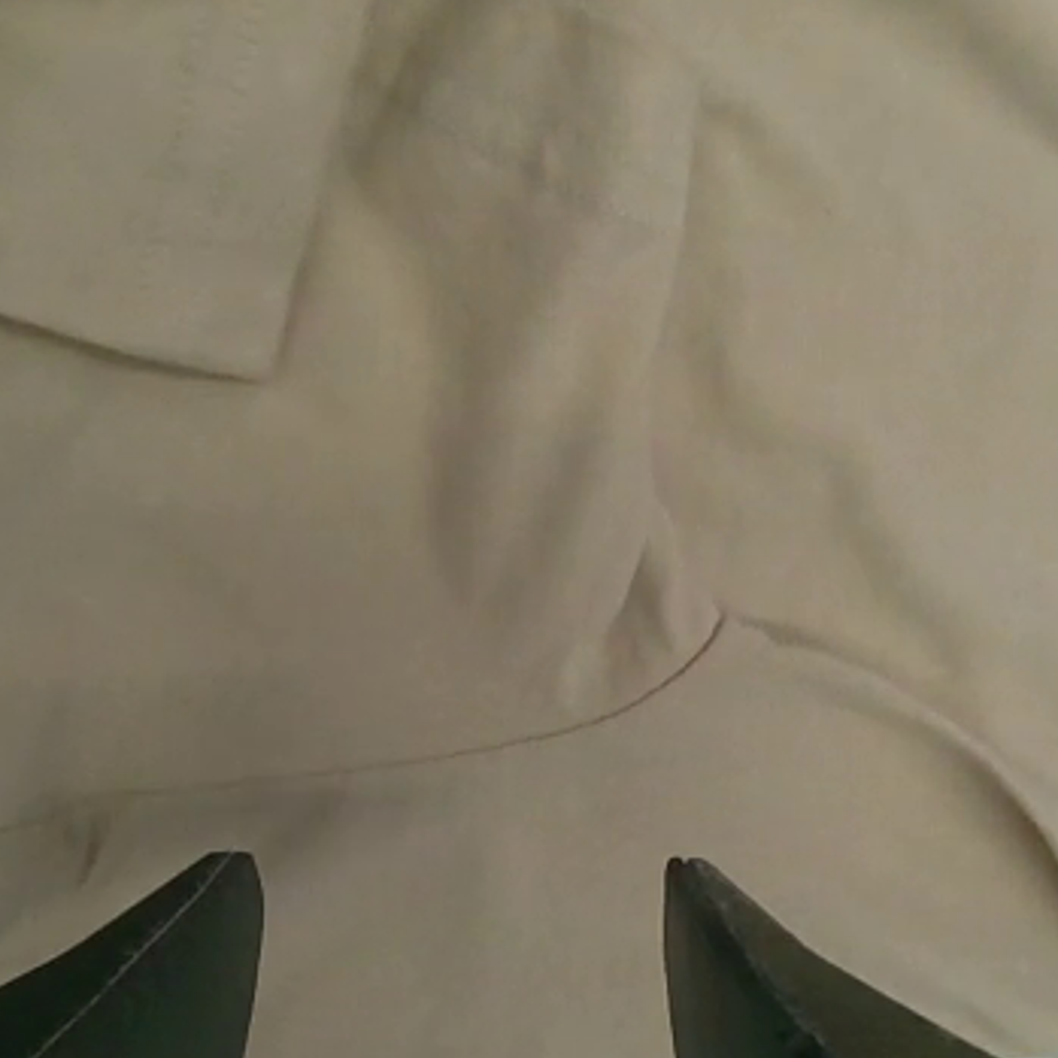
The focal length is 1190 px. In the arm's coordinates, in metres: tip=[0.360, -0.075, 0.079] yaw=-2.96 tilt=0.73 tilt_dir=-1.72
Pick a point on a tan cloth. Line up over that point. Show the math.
Tan cloth: pixel (459, 435)
Where the gripper would land: (366, 763)
Offset right in the image ≈ 0.017 m
Offset up in the image ≈ 0.058 m
Image right, in the arm's axes = (cos(yaw), sin(yaw)) = (cos(-2.96), sin(-2.96)) = (-0.984, -0.181)
Image up, in the arm's axes = (-sin(yaw), cos(yaw)) = (0.181, -0.984)
Move = offset right × image right + offset up × image up = 0.017 × (-0.984, -0.181) + 0.058 × (0.181, -0.984) = (-0.006, -0.060) m
New position = tip + move = (0.360, -0.075) + (-0.006, -0.060) = (0.354, -0.135) m
Length of the move = √((-0.006)² + (-0.060)²) = 0.060 m
Lined up to begin with (within 0.02 m)? 0.060 ≥ 0.02, so no
